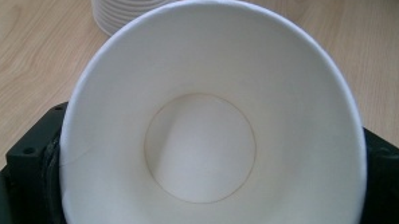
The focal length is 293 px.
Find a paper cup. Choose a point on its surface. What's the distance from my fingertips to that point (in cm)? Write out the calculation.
Where the fingertips would meet: pixel (183, 133), depth ≈ 11.4 cm
Paper cup: pixel (210, 154), depth ≈ 11.5 cm
Ahead = object depth - fingertip depth = 11.5 - 11.4 = 0.1 cm
Right of the fingertips ≈ 1.1 cm
Down from the fingertips ≈ 0.9 cm
Straight-line distance = √(ahead² + right² + down²) = √(0.1² + 1.1² + 0.9²) = 1.4 cm
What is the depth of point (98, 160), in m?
0.09
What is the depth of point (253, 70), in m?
0.09
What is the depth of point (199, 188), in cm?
11.5
